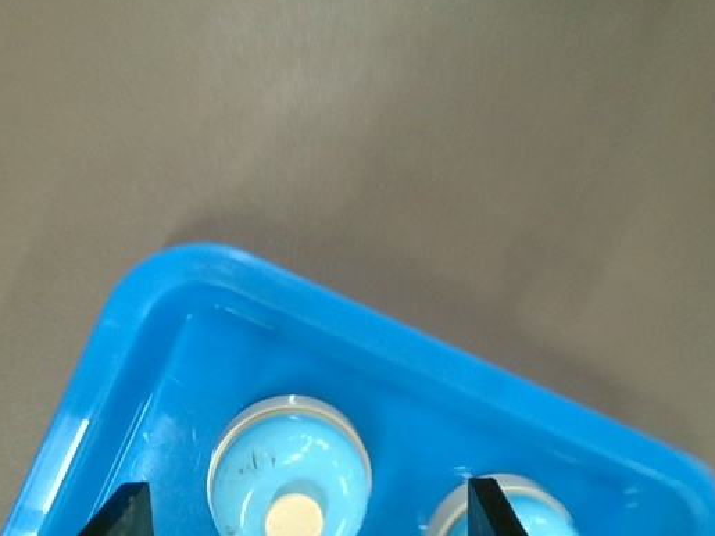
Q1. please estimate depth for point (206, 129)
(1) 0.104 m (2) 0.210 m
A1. (2)

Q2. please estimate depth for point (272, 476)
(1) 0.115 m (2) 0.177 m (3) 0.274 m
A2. (2)

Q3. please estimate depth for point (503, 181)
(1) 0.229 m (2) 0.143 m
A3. (1)

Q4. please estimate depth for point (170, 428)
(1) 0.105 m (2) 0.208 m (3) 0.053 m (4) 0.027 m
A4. (2)

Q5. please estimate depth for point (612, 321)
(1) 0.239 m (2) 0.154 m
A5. (1)

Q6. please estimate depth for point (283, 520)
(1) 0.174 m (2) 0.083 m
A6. (1)

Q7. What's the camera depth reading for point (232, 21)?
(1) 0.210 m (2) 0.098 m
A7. (1)

